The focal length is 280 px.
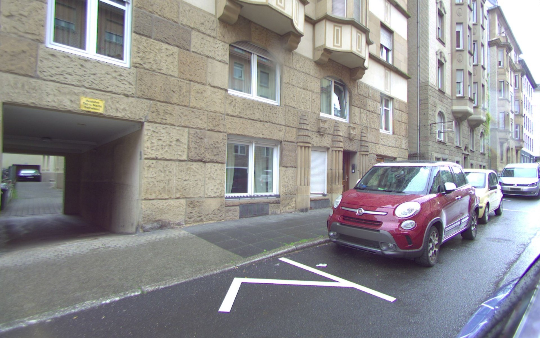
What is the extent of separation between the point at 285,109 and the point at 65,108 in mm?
5630

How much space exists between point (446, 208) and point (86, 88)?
674 cm

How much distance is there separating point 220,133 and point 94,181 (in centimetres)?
606

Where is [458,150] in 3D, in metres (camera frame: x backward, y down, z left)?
(-20.02, -1.03, -13.75)

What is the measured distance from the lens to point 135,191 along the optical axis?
249 inches

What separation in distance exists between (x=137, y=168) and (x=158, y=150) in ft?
2.06

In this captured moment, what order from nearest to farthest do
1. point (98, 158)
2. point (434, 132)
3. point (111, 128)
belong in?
point (111, 128) < point (98, 158) < point (434, 132)

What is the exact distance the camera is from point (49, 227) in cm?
879

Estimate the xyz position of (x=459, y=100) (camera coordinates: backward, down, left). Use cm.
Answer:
(-1947, -435, -1343)

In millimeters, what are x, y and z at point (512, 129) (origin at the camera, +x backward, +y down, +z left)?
(-30477, -3754, -26897)

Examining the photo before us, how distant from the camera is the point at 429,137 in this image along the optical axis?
1667 centimetres

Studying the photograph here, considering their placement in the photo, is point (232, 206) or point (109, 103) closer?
point (109, 103)

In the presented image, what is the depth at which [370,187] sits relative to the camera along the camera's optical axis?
536cm

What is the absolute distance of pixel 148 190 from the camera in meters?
5.99

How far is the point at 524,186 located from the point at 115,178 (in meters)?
18.3

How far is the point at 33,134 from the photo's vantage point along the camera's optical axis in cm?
851

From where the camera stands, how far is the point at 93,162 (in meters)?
10.4

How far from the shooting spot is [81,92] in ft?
17.1

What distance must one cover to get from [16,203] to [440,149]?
24.8m

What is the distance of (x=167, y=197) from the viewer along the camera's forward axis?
625cm

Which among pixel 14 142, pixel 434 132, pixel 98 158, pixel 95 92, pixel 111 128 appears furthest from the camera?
pixel 434 132

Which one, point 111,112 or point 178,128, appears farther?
point 178,128

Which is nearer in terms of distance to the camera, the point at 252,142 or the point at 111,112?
the point at 111,112
